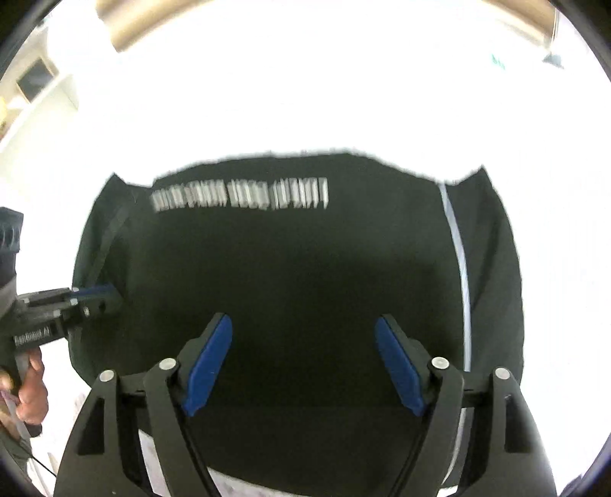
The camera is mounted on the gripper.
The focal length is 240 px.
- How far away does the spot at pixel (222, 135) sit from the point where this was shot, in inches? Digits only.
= 14
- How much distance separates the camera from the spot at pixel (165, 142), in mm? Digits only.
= 369
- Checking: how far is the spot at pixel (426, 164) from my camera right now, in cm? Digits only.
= 27
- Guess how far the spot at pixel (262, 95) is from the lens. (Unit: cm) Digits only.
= 37
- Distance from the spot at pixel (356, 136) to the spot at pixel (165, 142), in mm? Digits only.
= 360
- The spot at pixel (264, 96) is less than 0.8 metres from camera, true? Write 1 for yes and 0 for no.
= 1
